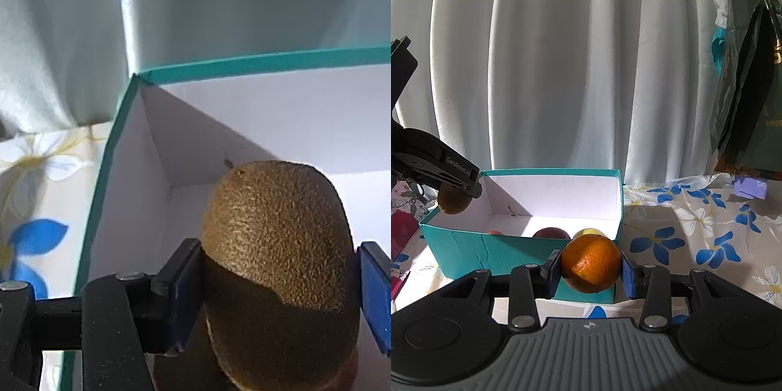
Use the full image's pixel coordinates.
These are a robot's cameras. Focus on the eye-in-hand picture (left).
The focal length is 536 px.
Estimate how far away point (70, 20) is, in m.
0.378
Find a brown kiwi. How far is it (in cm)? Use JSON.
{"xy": [281, 274], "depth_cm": 12.7}
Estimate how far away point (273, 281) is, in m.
0.126
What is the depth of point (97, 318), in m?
0.085
